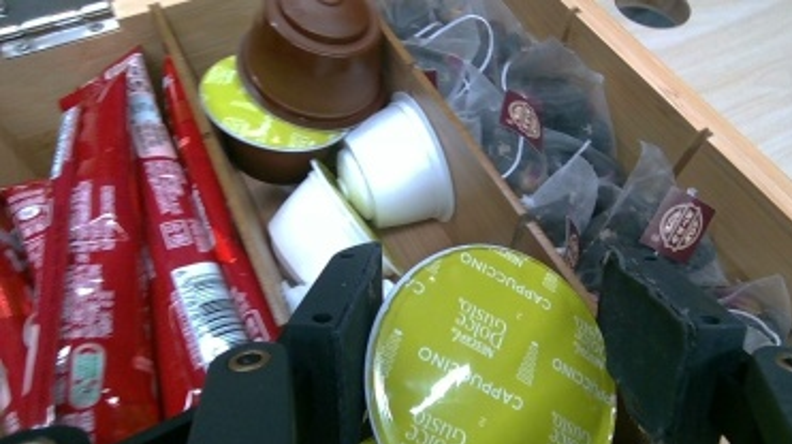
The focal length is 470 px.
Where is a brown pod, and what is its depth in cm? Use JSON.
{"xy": [310, 52], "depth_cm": 14.4}
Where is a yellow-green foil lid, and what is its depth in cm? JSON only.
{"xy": [492, 389], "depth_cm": 7.3}
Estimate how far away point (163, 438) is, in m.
0.062
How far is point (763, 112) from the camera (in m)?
0.259
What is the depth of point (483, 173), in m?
0.143
